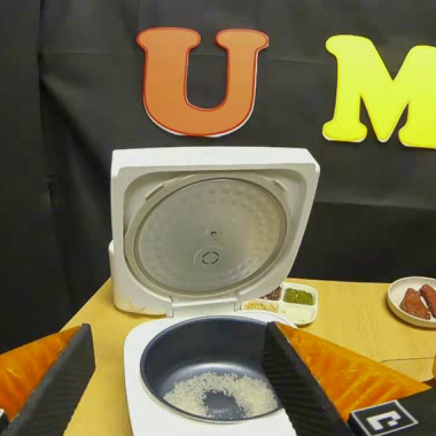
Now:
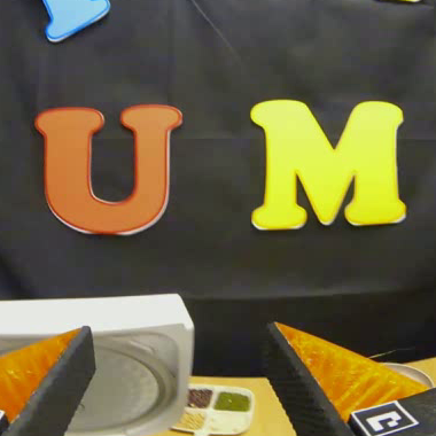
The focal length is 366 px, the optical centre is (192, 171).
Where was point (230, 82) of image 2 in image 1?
[309, 17]
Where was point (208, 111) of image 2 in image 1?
[290, 39]
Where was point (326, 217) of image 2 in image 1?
[383, 136]
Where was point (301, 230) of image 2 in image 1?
[361, 144]
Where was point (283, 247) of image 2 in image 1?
[347, 158]
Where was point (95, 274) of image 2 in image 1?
hidden
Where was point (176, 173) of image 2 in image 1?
[261, 87]
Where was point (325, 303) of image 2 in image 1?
[378, 212]
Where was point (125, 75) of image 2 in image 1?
[219, 4]
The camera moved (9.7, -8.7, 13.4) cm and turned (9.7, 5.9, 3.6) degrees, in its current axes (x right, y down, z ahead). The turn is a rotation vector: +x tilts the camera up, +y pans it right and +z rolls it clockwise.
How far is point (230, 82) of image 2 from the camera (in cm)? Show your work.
Same point in image 1: (309, 17)
Lens distortion: too large to triangulate
Depth ≈ 72.8 cm
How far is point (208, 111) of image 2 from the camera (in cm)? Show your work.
Same point in image 1: (290, 39)
Lens distortion: too large to triangulate
Depth ≈ 73.2 cm
